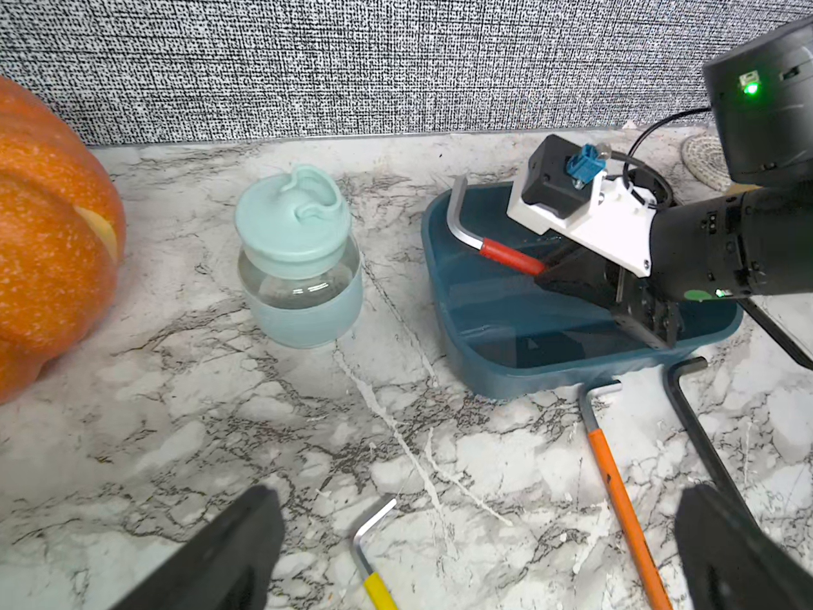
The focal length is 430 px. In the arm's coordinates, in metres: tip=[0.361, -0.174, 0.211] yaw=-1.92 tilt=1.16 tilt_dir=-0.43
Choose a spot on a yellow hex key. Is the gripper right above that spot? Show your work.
Yellow hex key: at (387, 607)
Going straight down, the gripper lands at: (409, 587)
Offset right in the picture ≈ -0.012 m
Offset up in the picture ≈ -0.009 m
Picture right, in the arm's axes = (cos(yaw), sin(yaw)) = (cos(-1.92), sin(-1.92)) = (-0.342, -0.940)
Picture up, in the arm's axes = (-sin(yaw), cos(yaw)) = (0.940, -0.342)
Move = offset right · picture right + offset up · picture up = -0.012 · (-0.342, -0.940) + (-0.009) · (0.940, -0.342) = (-0.004, 0.014) m
Goal = tip + move = (0.361, -0.174) + (-0.004, 0.014) = (0.357, -0.160) m
Distance to move = √((-0.004)² + 0.014²) = 0.015 m
Lined up (within 0.02 m)? 0.015 < 0.02, so yes
